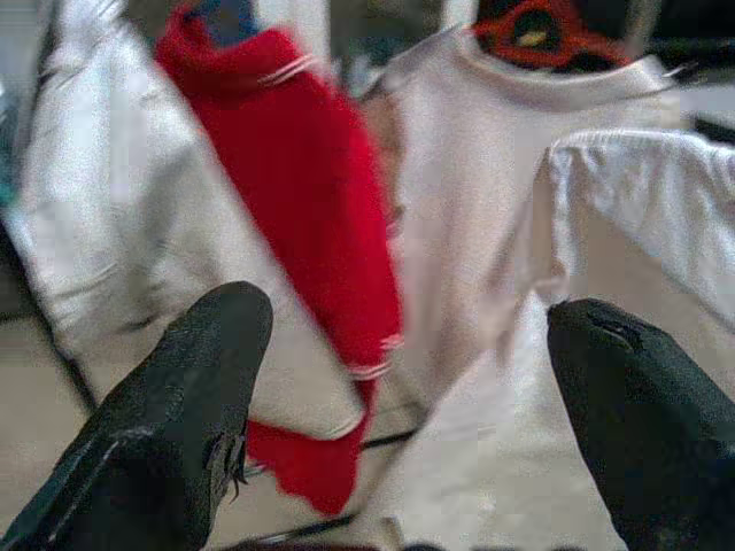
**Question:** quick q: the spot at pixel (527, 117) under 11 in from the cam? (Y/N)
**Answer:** N.

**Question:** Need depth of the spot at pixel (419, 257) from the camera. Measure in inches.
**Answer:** Approximately 26.4 in.

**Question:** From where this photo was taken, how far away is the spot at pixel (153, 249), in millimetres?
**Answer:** Approximately 345 mm.

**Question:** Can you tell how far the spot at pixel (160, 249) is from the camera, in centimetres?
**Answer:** Approximately 34.2 cm.

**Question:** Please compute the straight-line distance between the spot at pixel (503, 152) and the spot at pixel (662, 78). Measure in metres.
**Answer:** Approximately 0.168 m.

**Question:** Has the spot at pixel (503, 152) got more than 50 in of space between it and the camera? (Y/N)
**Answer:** N.

